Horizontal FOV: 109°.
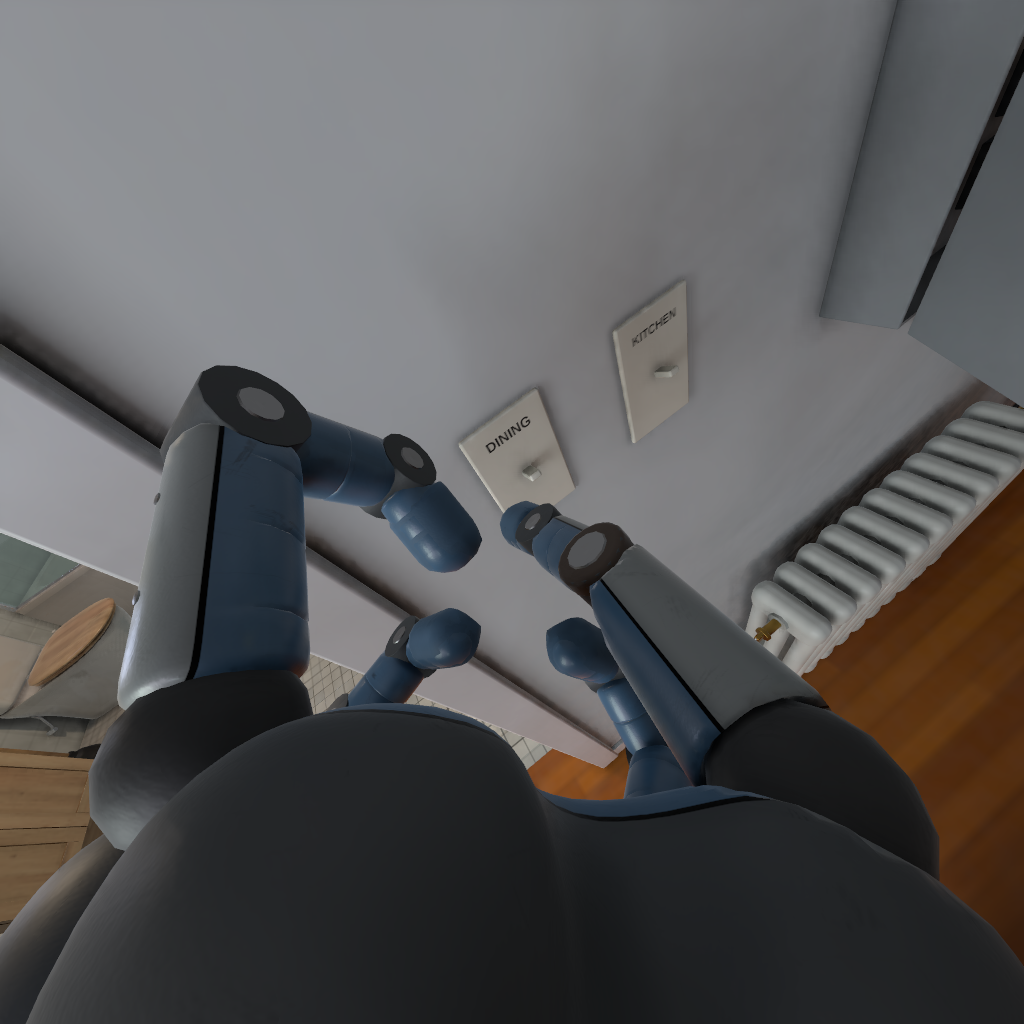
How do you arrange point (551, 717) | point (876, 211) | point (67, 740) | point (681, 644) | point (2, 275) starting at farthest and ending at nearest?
point (67, 740) > point (551, 717) > point (876, 211) > point (2, 275) > point (681, 644)

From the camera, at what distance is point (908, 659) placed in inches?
40.26

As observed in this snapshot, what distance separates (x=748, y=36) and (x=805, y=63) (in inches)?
2.33

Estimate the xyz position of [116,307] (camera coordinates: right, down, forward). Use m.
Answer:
(-0.158, -0.082, 0.144)

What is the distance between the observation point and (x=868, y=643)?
3.528 ft

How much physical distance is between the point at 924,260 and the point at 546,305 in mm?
328

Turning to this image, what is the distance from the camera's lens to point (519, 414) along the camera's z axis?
0.854ft

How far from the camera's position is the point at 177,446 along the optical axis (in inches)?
2.58

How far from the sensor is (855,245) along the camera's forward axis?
323 mm

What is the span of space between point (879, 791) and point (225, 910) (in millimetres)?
61

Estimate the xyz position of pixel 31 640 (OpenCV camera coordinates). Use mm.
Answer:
(-2975, 796, 2239)

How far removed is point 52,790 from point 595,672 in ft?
9.19

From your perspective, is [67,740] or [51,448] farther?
[67,740]

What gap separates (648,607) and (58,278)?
0.23 meters

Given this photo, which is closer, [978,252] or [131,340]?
[131,340]

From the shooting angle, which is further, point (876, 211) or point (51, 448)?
point (876, 211)

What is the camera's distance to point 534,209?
0.648 feet

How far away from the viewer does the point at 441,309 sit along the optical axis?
20.2 centimetres

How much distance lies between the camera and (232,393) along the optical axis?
0.07 meters

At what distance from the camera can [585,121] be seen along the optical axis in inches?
7.35

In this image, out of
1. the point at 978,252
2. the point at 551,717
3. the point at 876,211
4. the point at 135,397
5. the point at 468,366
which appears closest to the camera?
the point at 135,397

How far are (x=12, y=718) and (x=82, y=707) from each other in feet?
0.83

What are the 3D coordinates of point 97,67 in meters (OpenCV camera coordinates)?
(-0.132, -0.141, 0.115)
